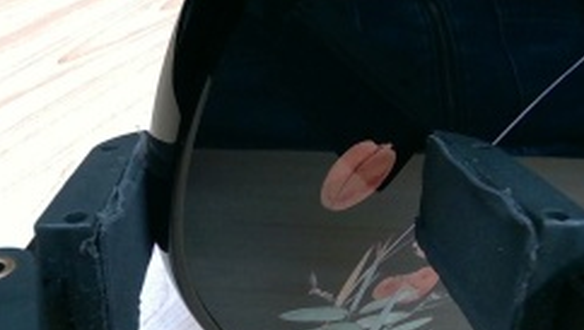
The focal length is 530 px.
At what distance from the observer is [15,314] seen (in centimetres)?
6.1

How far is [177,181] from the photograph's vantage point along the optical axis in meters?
0.092

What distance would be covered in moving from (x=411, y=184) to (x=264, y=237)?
34 mm

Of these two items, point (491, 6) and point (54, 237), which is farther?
point (491, 6)

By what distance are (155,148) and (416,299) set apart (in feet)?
0.288

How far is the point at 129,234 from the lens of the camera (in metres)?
0.084

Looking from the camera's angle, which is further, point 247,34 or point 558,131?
point 558,131

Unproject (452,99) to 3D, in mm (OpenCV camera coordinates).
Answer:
(31, -13, 105)

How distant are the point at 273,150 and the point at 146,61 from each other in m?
0.216

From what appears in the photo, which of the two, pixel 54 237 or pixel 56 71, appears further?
pixel 56 71

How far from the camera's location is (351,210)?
0.358ft

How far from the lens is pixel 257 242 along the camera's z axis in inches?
4.07

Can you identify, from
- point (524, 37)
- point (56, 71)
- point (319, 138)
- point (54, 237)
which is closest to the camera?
point (54, 237)

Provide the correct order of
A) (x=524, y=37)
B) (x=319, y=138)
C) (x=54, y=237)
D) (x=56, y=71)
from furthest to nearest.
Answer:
(x=56, y=71) → (x=524, y=37) → (x=319, y=138) → (x=54, y=237)

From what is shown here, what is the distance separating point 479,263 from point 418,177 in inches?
1.14

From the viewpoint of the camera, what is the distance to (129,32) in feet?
0.992

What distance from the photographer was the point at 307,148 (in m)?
0.097

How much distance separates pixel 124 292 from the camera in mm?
82

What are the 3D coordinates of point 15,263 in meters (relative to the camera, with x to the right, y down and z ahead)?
(-0.038, 0.014, 0.069)

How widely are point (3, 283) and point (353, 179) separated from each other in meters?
0.065

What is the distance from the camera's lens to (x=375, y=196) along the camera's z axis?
0.110 meters

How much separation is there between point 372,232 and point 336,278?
0.048 feet

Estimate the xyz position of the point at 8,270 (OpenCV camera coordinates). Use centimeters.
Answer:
(-3.9, 1.4, 6.8)
